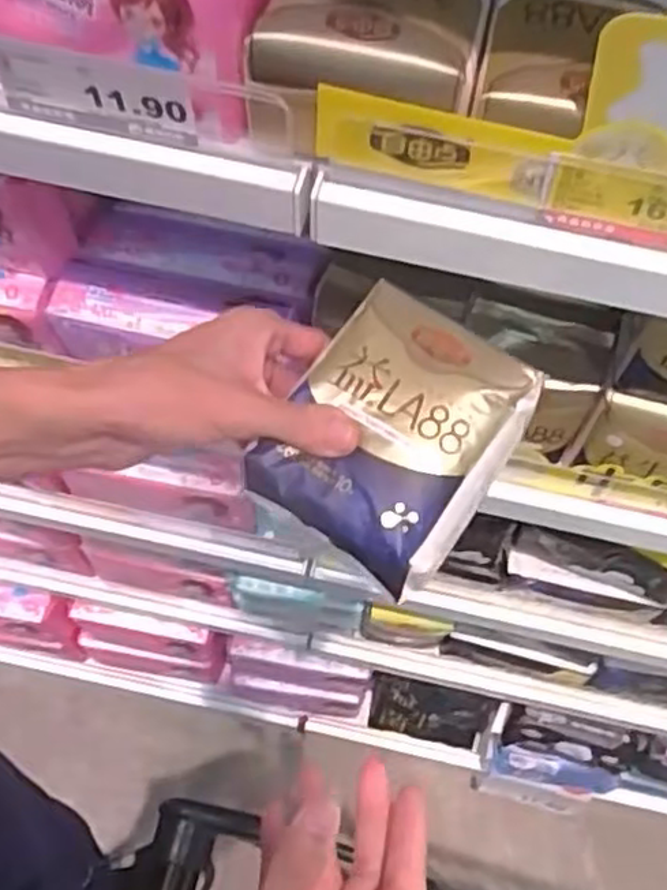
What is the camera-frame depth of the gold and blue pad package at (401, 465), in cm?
39.3
